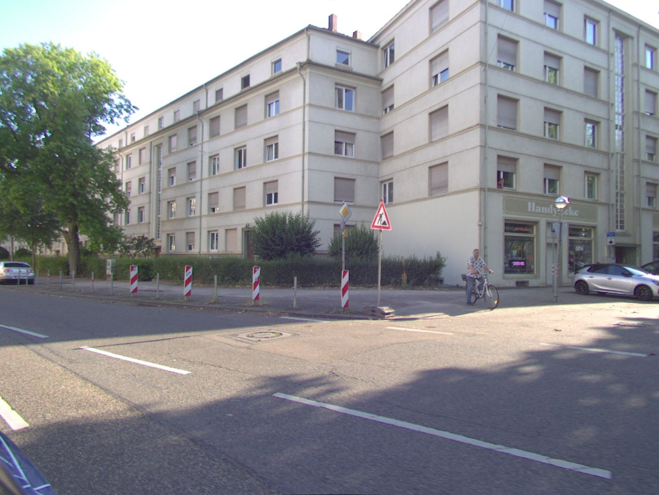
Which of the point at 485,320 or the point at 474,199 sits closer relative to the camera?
the point at 485,320

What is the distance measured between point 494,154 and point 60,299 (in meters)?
20.5

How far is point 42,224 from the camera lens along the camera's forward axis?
38808 mm

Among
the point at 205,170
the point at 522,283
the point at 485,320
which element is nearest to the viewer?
the point at 485,320

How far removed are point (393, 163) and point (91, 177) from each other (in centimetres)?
2091

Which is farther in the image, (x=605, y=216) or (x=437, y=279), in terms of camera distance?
(x=605, y=216)

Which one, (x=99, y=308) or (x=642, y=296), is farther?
(x=642, y=296)

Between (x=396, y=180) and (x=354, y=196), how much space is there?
296 cm

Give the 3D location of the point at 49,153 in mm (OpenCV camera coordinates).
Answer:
(-18505, -6042, 27390)

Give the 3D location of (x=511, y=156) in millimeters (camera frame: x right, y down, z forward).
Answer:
(9285, -4516, 20857)

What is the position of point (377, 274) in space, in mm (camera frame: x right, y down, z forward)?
(2191, 1206, 18692)

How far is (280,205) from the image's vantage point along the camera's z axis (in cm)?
2738

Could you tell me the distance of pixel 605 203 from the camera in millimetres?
24228

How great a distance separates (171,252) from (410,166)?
24.4 m

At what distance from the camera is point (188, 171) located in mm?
36681

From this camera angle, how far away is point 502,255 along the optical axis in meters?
20.4

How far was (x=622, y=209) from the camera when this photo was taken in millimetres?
26039

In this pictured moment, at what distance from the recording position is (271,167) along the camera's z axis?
28213mm

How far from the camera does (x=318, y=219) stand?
2590 cm

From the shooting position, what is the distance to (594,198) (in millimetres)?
24616

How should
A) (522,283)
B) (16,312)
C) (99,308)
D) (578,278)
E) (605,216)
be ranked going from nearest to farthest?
(16,312) → (99,308) → (578,278) → (522,283) → (605,216)

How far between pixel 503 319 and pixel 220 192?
87.2ft

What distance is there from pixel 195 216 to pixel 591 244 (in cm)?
2939
